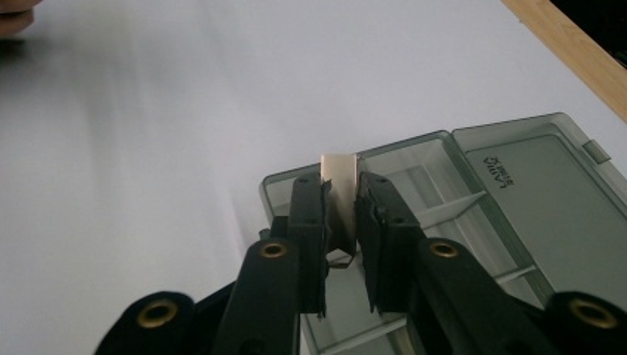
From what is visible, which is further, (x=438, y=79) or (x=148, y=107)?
(x=438, y=79)

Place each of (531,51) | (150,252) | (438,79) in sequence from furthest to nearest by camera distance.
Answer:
(531,51) > (438,79) > (150,252)

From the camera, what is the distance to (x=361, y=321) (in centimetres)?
19.2

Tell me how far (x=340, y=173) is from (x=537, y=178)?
0.727 feet

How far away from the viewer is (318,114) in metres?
0.266

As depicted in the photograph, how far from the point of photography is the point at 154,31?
293 mm

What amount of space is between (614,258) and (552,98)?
15.3 centimetres

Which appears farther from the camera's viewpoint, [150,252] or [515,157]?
[515,157]

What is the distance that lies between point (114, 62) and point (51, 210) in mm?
135

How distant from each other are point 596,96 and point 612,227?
0.144 m

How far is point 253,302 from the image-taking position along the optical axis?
53 mm

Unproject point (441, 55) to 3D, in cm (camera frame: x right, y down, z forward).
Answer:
(12.7, -12.1, 31.7)

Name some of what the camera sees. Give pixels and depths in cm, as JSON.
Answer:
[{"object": "small pale strip", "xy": [339, 178], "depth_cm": 10.0}]

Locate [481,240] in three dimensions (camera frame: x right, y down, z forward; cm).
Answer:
(11.6, 4.3, 22.0)

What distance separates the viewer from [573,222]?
234 mm

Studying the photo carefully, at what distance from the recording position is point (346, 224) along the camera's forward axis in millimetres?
96

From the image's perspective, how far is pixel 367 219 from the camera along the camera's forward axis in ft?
0.276

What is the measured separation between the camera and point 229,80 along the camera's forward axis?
0.899ft
